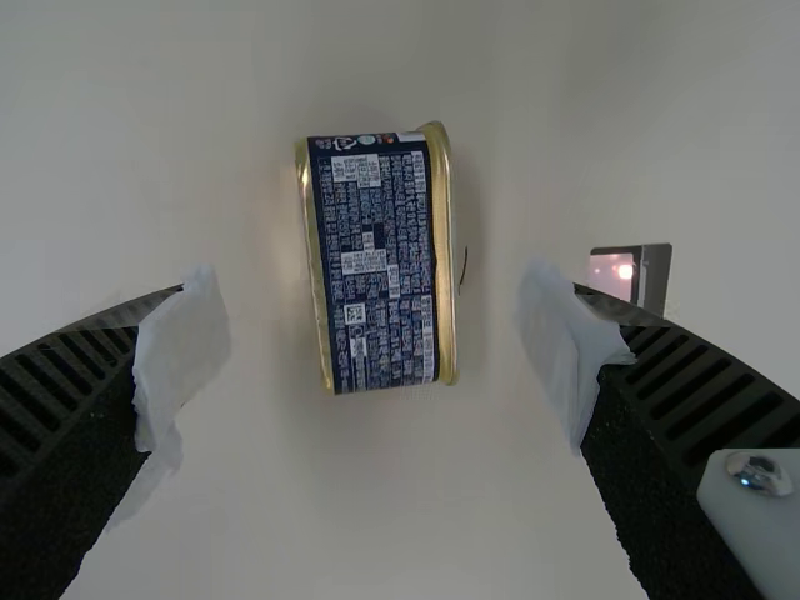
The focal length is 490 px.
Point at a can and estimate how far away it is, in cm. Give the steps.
Location: (376, 196)
Endpoints: (371, 134), (392, 387)
Size in pixels = √((392 - 371)² + (387 - 134)²) = 254 px
Physical size ≈ 9.2 cm
Depth = focal length · physical size / size in pixels = 490 · 9.2 / 254 = 17.7 cm
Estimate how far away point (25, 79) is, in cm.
17.1
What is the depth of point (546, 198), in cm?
23.7
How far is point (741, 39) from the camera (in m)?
0.24
